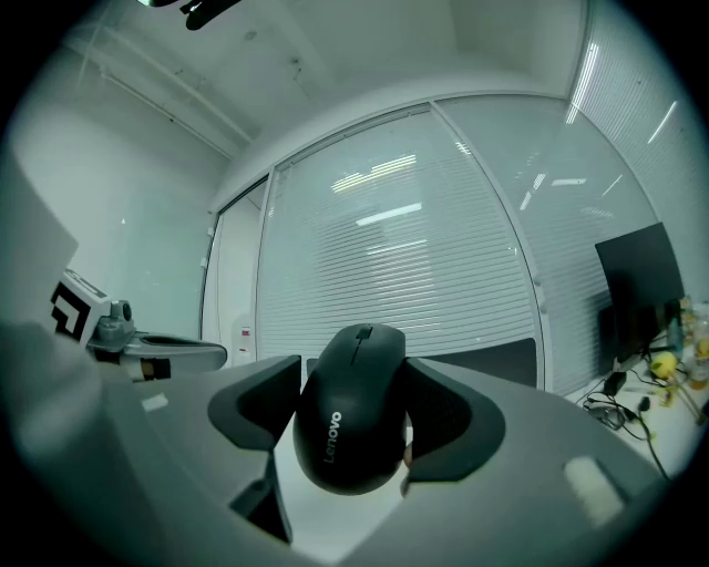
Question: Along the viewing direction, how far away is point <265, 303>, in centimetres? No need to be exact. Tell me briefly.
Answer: 82 centimeters or so.

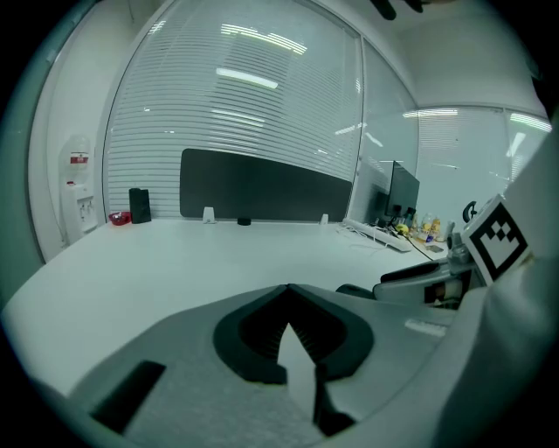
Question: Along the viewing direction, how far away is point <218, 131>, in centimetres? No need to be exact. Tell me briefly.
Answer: 39 centimeters or so.

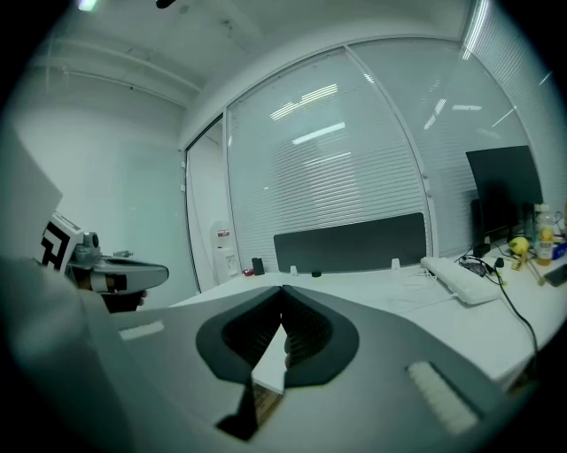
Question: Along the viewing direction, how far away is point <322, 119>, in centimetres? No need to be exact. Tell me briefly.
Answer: 67 centimeters or so.

